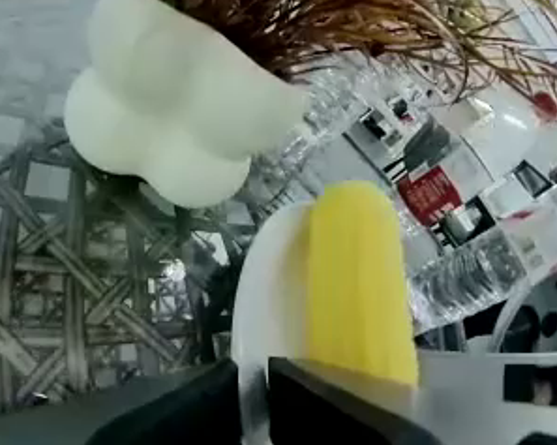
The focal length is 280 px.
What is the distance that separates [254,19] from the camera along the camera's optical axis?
3.05 inches

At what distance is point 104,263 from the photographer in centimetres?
10.7

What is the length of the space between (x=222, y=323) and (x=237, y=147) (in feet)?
0.27

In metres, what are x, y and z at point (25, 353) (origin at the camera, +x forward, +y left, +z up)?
(0.070, 0.085, -0.045)

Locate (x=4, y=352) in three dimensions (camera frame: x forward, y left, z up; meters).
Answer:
(0.065, 0.090, -0.044)

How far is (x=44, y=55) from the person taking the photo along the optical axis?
0.436ft

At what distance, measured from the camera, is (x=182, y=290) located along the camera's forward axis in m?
0.13

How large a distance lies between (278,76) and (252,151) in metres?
0.03

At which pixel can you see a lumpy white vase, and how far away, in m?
[167,100], 0.086 m

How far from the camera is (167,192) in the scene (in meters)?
0.12

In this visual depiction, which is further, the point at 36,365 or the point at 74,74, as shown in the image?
the point at 74,74

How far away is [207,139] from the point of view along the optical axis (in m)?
0.10

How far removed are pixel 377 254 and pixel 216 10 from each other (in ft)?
0.40

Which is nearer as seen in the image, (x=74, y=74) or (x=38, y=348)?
(x=38, y=348)

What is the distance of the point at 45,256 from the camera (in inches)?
3.57

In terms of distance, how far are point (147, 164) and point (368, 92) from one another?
0.24m

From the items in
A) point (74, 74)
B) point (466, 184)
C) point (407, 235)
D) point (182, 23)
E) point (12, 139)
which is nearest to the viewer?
point (182, 23)

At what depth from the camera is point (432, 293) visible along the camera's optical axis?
245 mm
